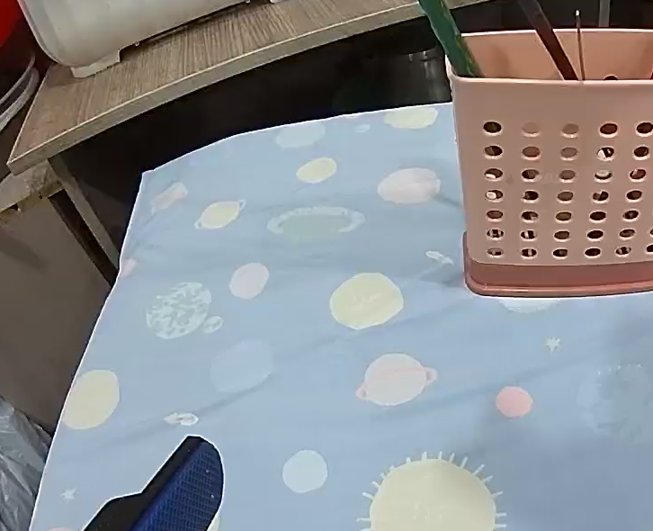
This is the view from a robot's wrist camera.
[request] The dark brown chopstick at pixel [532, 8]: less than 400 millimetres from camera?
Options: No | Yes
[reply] Yes
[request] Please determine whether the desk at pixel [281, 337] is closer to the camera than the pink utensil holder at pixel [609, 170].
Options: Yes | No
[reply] No
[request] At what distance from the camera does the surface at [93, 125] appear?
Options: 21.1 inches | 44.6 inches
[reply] 21.1 inches
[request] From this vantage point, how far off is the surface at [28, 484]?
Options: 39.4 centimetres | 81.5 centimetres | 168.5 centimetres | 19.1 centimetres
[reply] 81.5 centimetres
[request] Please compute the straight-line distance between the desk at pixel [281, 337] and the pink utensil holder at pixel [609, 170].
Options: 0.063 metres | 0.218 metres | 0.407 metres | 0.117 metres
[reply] 0.218 metres
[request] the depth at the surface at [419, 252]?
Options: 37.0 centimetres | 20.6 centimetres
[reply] 37.0 centimetres
